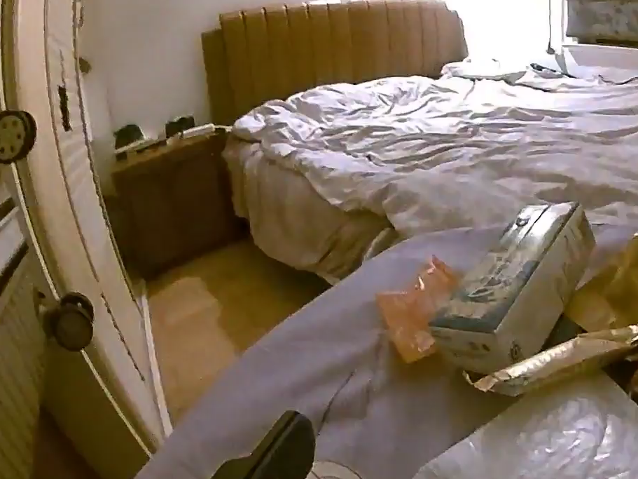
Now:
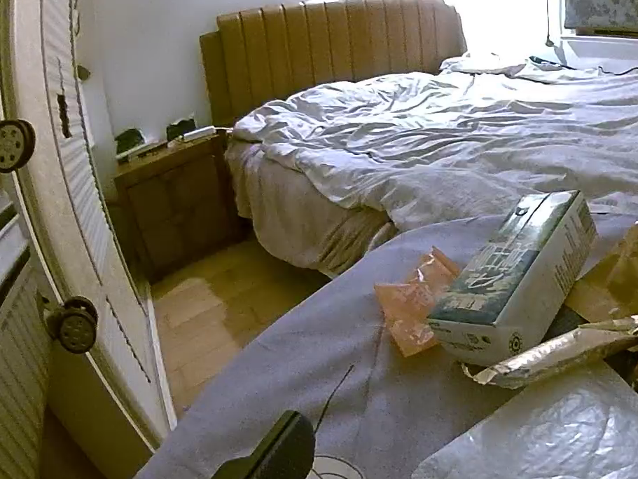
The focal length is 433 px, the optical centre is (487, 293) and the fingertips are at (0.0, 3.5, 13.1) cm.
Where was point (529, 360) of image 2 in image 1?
[528, 368]
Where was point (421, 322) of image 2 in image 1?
[422, 329]
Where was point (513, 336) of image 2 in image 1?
[513, 345]
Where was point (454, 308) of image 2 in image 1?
[454, 316]
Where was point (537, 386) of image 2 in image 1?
[536, 394]
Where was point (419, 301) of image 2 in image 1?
[420, 309]
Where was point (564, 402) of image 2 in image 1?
[562, 409]
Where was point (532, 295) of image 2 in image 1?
[532, 305]
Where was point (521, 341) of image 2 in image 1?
[521, 350]
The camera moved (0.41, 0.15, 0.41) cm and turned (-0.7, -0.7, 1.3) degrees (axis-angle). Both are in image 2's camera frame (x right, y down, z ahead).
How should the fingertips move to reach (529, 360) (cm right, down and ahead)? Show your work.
In image 1: (528, 368)
Lens distortion: small
With the camera's turn undone = (528, 368) rotated by (0.7, 0.7, -1.3) degrees = (535, 362)
Parallax in x = 535 - 529 = 6 px, too small to triangulate
Depth by eye ≈ 19.6 cm
Right of the camera = (x - centre x) * depth / focal length = (529 - 487) * 19.6 / 433 = 1.9 cm
Down from the camera = (y - centre y) * depth / focal length = (360 - 293) * 19.6 / 433 = 3.0 cm
From the fingertips = (right, down, depth) - fingertips = (1.9, 3.0, 19.6) - (0.0, 3.5, 13.1) = (1.9, -0.5, 6.5) cm
Between the fingers? no
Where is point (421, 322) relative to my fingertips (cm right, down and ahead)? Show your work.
In image 1: (422, 329)
Lens distortion: small
With the camera's turn undone = (422, 329) rotated by (0.7, 0.7, -1.3) degrees = (428, 325)
Parallax in x = 428 - 421 = 7 px, too small to triangulate
Depth by eye ≈ 25.3 cm
Right of the camera = (x - centre x) * depth / focal length = (421 - 487) * 25.3 / 433 = -3.9 cm
Down from the camera = (y - centre y) * depth / focal length = (322 - 293) * 25.3 / 433 = 1.7 cm
From the fingertips = (right, down, depth) - fingertips = (-3.9, 1.7, 25.3) - (0.0, 3.5, 13.1) = (-3.9, -1.8, 12.2) cm
Between the fingers? no
